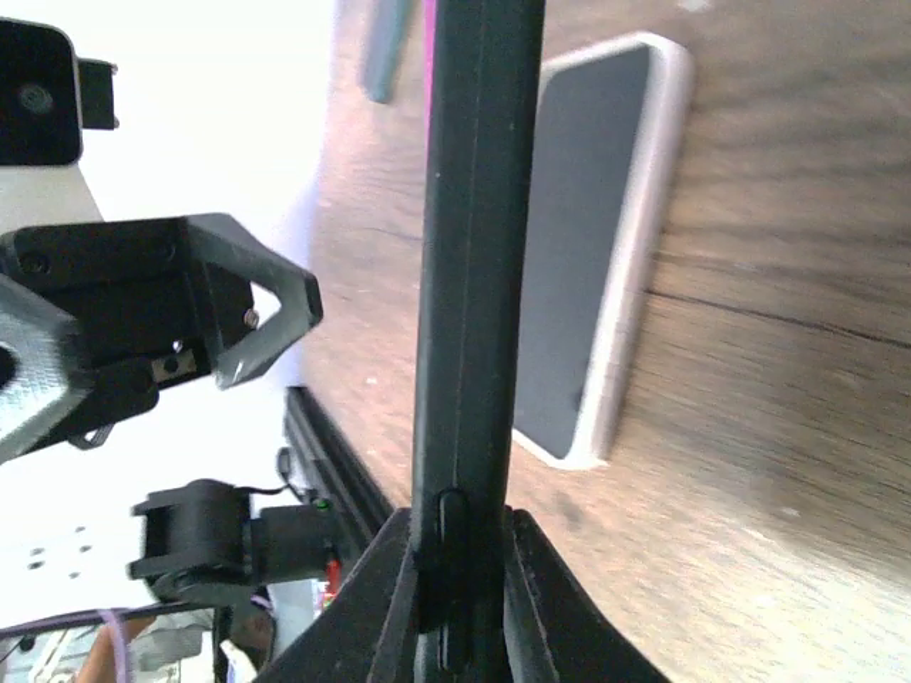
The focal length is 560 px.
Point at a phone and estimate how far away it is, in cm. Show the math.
Pixel: (615, 96)
Edge pixels: (534, 454), (626, 36)
Size in pixels = sqrt((626 - 534)**2 + (454 - 36)**2) = 428 px
Actual size ~ 15.2 cm
Distance = focal length * actual size / size in pixels = 560 * 15.2 / 428 = 19.9 cm
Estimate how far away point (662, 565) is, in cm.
17.5
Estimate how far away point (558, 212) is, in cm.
21.2
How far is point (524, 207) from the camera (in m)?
0.06
